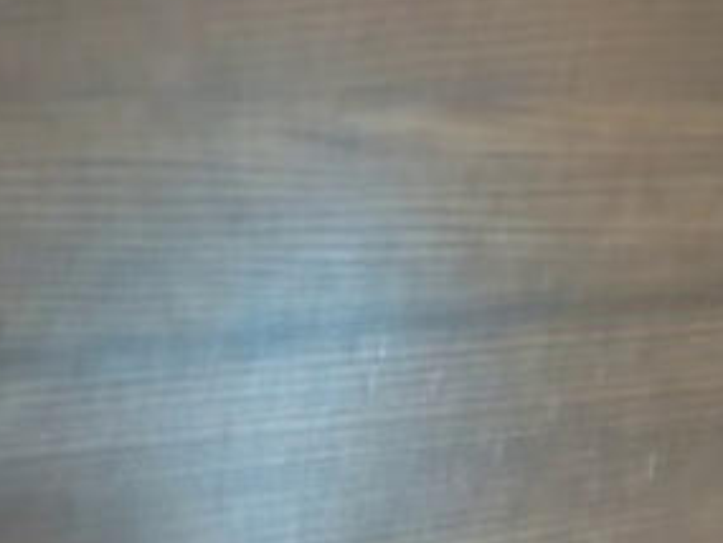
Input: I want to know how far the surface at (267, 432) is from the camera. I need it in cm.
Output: Roughly 24.4cm from the viewpoint.
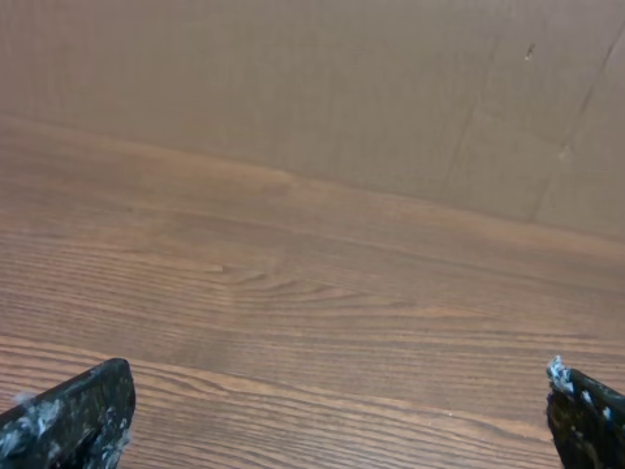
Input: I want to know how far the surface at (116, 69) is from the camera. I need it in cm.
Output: Roughly 58.9cm from the viewpoint.
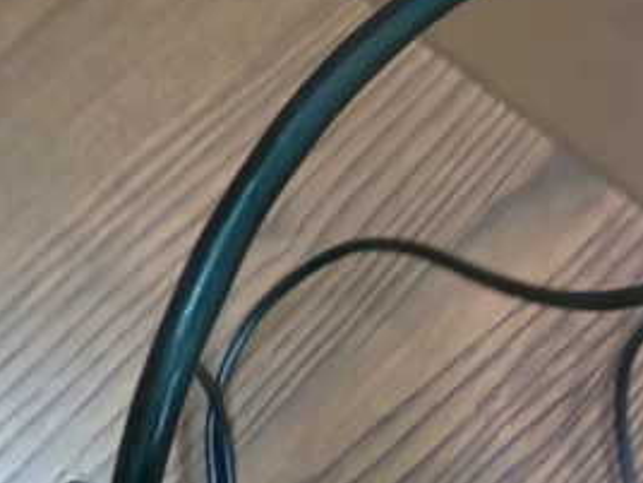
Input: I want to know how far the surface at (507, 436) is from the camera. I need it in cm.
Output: Roughly 31.7cm from the viewpoint.
